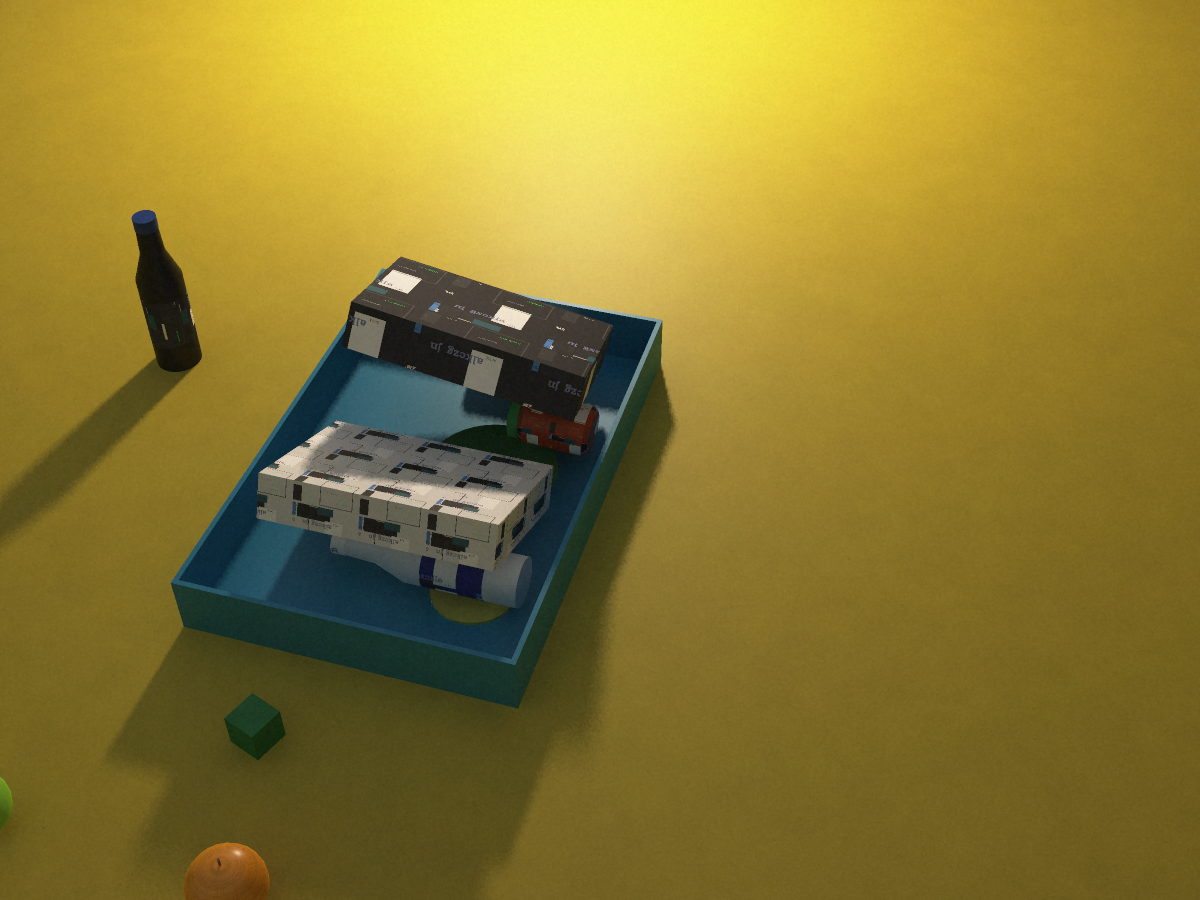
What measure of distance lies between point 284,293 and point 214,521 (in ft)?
1.735

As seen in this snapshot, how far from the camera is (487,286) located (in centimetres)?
191.8

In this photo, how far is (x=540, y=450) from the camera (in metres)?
1.865

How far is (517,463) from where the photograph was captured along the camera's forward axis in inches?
69.41

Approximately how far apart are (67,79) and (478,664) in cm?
154.4

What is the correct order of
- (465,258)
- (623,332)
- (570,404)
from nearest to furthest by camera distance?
(570,404)
(623,332)
(465,258)

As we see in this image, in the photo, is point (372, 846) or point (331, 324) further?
point (331, 324)

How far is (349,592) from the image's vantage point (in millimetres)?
1715

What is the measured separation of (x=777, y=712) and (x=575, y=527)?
31.0 cm

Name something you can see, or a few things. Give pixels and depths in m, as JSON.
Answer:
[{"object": "box", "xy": [406, 494], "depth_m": 1.633}, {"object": "block", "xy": [255, 726], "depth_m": 1.533}]

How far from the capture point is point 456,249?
2.206 metres

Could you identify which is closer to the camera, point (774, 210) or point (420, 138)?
point (774, 210)

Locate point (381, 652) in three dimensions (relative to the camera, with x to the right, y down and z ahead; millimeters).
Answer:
(-236, 219, 1603)

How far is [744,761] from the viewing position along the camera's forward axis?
61.02 inches

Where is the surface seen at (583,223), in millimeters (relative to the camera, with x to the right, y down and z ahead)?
(-25, -344, 2254)

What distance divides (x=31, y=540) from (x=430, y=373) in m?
0.519

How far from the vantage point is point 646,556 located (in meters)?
1.759

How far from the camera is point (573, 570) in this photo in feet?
5.688
